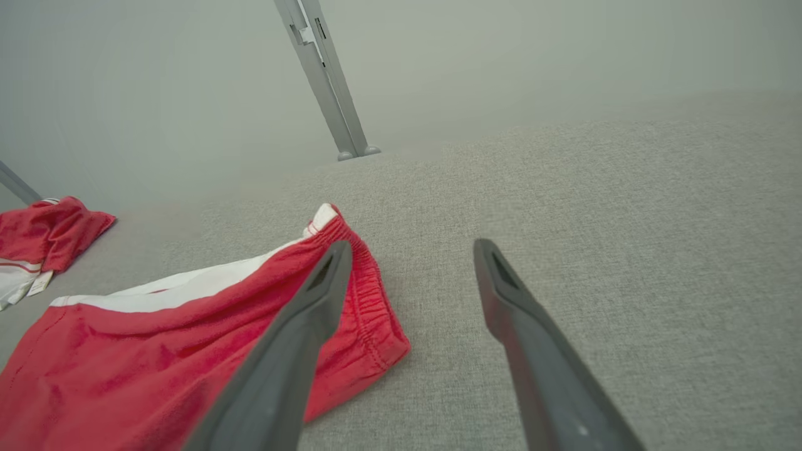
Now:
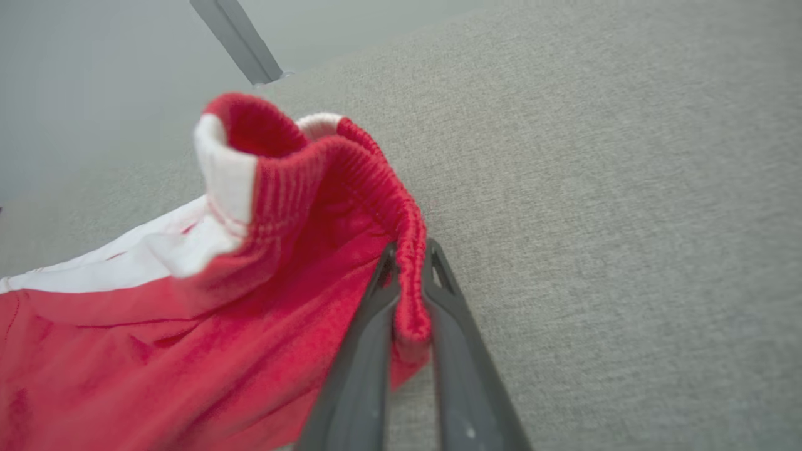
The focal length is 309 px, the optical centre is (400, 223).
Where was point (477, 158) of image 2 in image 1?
[596, 229]
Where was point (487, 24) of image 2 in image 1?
[581, 130]
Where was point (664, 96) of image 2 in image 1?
[746, 198]
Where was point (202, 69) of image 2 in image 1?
[302, 135]
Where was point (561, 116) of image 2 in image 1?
[663, 205]
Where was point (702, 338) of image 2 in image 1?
out of view
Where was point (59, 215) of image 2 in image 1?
[197, 232]
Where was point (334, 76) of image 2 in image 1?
[449, 154]
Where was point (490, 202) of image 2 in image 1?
[615, 263]
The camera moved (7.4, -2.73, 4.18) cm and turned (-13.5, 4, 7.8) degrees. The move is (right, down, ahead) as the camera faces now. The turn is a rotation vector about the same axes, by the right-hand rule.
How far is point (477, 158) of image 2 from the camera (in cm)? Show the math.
Same point in image 1: (596, 229)
Lens distortion: small
With the camera's turn undone = (596, 229) rotated by (13.5, -4, -7.8) degrees = (567, 131)
Shift in x = 567 − 477 = 90 px
Pixels from centre = 567 − 400 = 167 px
Depth = (focal length × move right − pixels from centre × move ahead) ÷ shift = (309 × 7.4 − 167 × 4.18) ÷ 90 = (2286.6 − 698.06) ÷ 90 = 1588.54 ÷ 90 = 17.7 cm
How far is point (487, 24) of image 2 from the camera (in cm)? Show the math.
Same point in image 1: (581, 130)
Lens distortion: small
With the camera's turn undone = (581, 130) rotated by (13.5, -4, -7.8) degrees = (552, 23)
Shift in x = 552 − 487 = 65 px
Pixels from centre = 552 − 400 = 152 px
Depth = (focal length × move right − pixels from centre × move ahead) ÷ shift = (309 × 7.4 − 152 × 4.18) ÷ 65 = (2286.6 − 635.36) ÷ 65 = 1651.24 ÷ 65 = 25.4 cm
